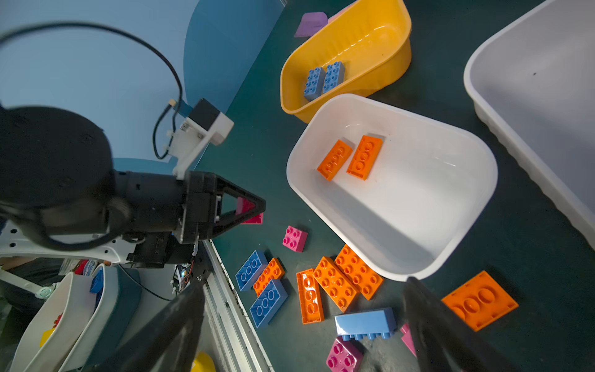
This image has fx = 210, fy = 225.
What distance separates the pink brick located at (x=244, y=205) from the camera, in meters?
0.249 m

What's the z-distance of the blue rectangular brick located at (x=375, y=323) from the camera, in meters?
0.232 m

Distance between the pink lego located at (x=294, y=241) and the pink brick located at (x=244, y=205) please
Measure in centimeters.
13.5 cm

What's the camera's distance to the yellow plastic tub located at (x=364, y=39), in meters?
0.424 m

